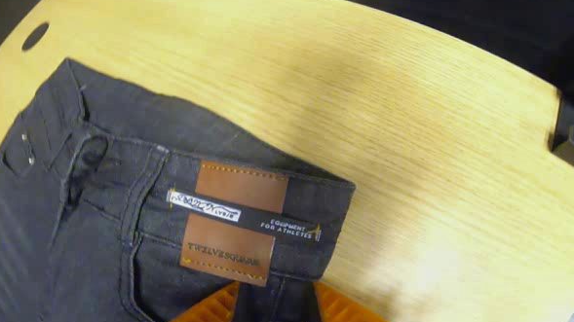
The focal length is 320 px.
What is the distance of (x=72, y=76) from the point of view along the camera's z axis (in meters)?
0.23

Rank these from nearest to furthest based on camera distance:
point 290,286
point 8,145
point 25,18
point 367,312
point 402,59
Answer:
point 367,312
point 290,286
point 402,59
point 8,145
point 25,18

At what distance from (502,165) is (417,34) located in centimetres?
10.8

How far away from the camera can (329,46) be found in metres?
0.18

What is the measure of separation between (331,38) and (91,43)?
23.8 centimetres

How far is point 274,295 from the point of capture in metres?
0.13

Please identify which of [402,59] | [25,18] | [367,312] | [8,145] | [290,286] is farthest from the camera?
[25,18]

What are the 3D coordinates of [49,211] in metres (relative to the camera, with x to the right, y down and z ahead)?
(-0.171, 0.043, 0.174)

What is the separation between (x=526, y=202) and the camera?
13.1 centimetres

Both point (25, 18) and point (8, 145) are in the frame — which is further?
point (25, 18)

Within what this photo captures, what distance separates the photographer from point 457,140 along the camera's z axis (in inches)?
5.93

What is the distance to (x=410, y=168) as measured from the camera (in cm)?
15.1

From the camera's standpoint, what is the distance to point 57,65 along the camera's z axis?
0.25 metres

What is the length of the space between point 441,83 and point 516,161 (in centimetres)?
6.8

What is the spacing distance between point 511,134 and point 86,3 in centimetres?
46.4

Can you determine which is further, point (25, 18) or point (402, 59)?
point (25, 18)

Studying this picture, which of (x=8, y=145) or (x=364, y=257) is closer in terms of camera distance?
(x=364, y=257)

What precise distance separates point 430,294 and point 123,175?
17.8 cm

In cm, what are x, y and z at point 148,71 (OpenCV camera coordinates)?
(-10.5, -7.7, 21.1)

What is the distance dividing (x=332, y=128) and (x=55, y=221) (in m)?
0.20

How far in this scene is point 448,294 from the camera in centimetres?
12.6

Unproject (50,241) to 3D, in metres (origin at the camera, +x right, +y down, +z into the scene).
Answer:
(-0.163, 0.065, 0.163)

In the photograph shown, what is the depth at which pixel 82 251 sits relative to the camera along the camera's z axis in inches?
5.90
